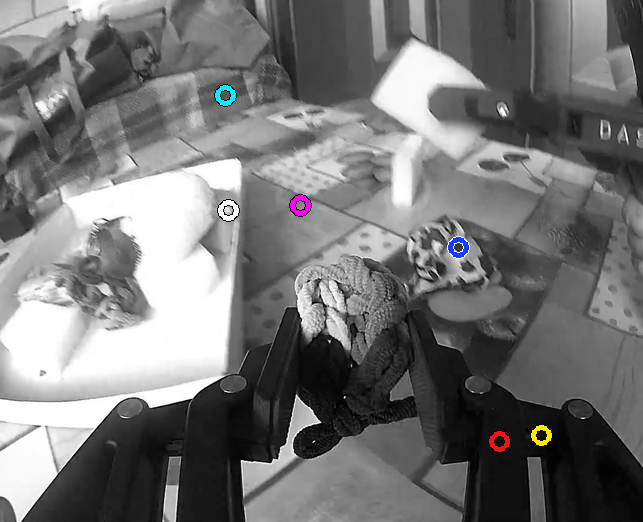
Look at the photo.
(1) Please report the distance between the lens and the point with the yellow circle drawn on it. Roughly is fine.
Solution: approximately 0.06 m
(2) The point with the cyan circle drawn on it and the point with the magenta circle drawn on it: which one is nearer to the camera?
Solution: the point with the magenta circle drawn on it
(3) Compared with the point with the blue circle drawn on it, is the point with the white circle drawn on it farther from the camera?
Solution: yes
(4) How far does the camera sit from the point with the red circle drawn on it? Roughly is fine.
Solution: approximately 0.06 m
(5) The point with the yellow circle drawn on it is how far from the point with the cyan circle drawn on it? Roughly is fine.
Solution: approximately 0.87 m
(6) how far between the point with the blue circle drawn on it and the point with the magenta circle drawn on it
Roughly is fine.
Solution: approximately 0.20 m
